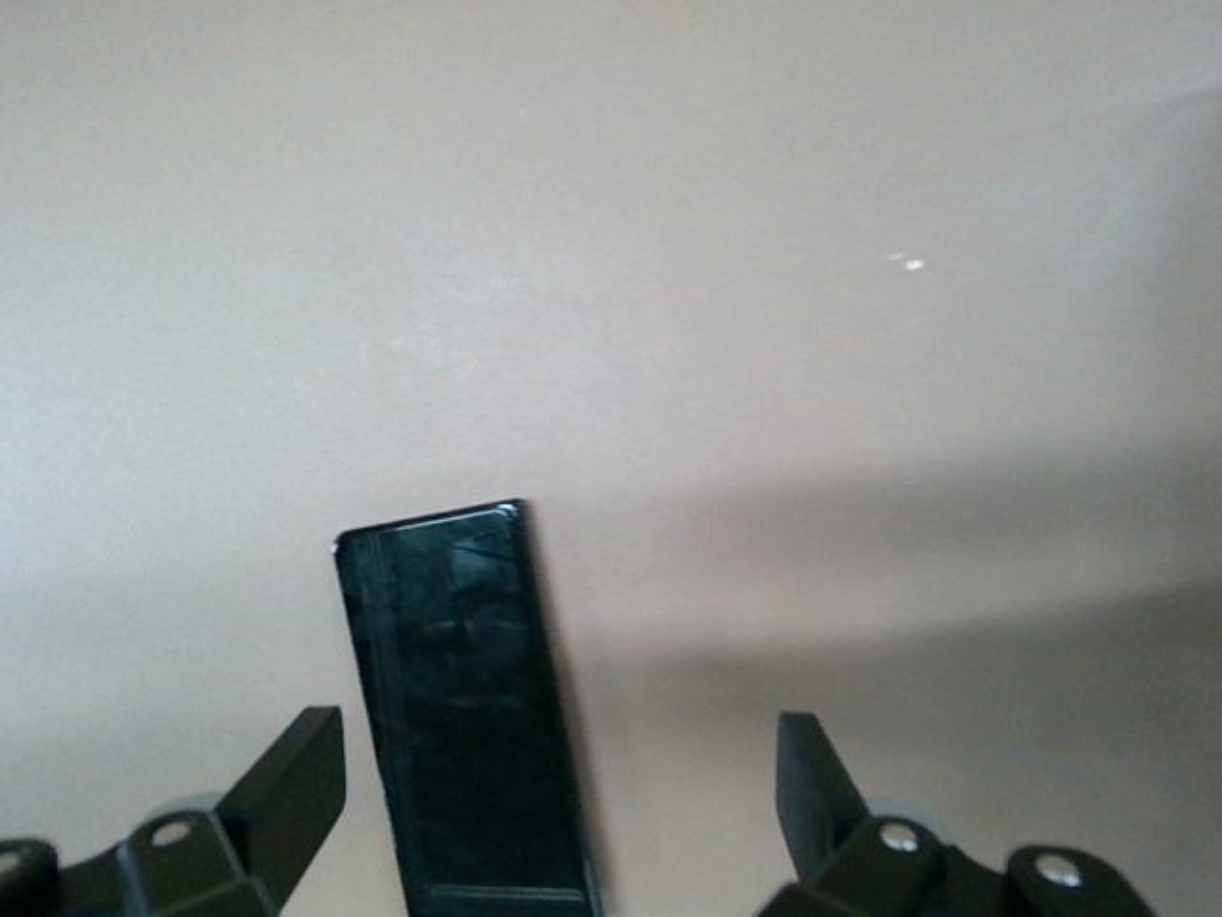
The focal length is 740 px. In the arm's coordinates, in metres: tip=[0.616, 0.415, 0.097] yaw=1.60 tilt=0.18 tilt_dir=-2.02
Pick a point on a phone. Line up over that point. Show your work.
Phone: at (447, 629)
Where the gripper would land: (627, 618)
Error right in the picture ≈ -0.064 m
Error up in the picture ≈ -0.003 m
Picture right, in the arm's axes = (cos(yaw), sin(yaw)) = (cos(1.60), sin(1.60)) = (-0.029, 1.000)
Picture up, in the arm's axes = (-sin(yaw), cos(yaw)) = (-1.000, -0.029)
Move = error right * picture right + error up * picture up = -0.064 * (-0.029, 1.000) + (-0.003) * (-1.000, -0.029) = (0.005, -0.064) m
Goal = tip + move = (0.616, 0.415) + (0.005, -0.064) = (0.621, 0.351) m
Length of the move = sqrt(0.005^2 + (-0.064)^2) = 0.064 m
Already lined up (within 0.02 m)? 0.064 >= 0.02, so no
